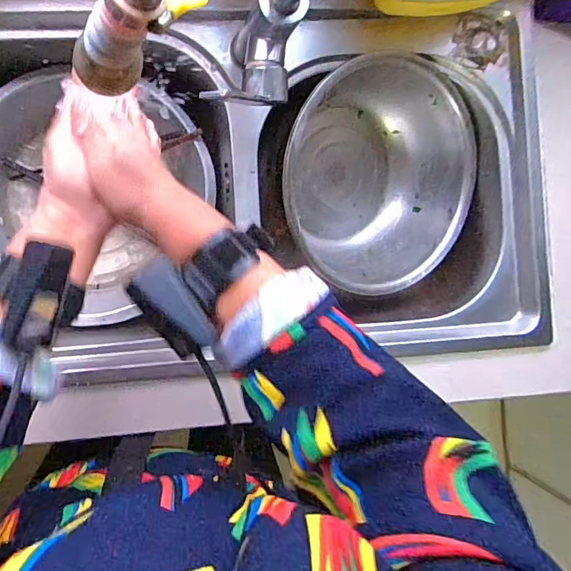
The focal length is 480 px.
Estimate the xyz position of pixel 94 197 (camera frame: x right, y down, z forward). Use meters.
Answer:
(-0.145, -0.067, 0.337)

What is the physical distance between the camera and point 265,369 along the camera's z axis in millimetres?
329

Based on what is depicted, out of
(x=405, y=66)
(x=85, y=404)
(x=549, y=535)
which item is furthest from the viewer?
(x=549, y=535)

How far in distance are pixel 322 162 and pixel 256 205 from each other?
14.4cm

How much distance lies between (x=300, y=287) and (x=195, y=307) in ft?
0.231

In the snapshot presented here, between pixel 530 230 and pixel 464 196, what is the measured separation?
0.080 meters

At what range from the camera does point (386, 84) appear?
61.5 centimetres

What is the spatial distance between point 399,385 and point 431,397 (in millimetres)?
21

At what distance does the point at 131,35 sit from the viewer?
0.214 m

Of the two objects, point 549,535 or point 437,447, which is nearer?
point 437,447

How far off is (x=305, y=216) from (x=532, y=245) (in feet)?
0.825

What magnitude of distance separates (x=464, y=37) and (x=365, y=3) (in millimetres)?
123

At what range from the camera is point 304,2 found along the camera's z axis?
1.307ft

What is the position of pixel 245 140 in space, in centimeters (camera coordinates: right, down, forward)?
(-4.6, -16.2, 51.5)

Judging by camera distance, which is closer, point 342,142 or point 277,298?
point 277,298

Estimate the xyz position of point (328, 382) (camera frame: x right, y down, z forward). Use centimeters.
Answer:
(2.2, 5.6, 31.3)

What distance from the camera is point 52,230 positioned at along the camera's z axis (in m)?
0.326

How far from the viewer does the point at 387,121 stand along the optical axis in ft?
2.115

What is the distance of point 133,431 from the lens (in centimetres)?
50.2

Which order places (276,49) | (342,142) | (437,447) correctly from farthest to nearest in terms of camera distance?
1. (342,142)
2. (276,49)
3. (437,447)

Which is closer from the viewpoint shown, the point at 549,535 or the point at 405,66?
the point at 405,66

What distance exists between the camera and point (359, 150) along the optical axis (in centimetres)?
64.8

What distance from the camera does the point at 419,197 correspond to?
67.6cm
